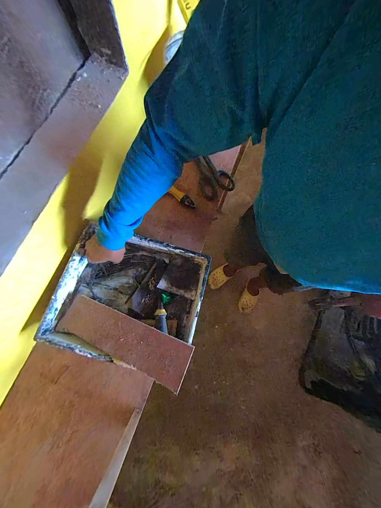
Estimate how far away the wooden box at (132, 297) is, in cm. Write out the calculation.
Edges: (60, 275), (196, 328)
True size: about 35.4 cm
Size in the image = sqrt((196 - 60)^2 + (328 - 275)^2) = 146 px
Focal length: about 170 px
Distance from the camera = focal length * true size / size in the image = 170 * 35.4 / 146 = 41.2 cm
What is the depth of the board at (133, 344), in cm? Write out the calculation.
Edges: (68, 309), (185, 373)
True size: about 29.4 cm
Size in the image = sqrt((185 - 68)^2 + (373 - 309)^2) = 133 px
Distance from the camera = focal length * true size / size in the image = 170 * 29.4 / 133 = 37.6 cm
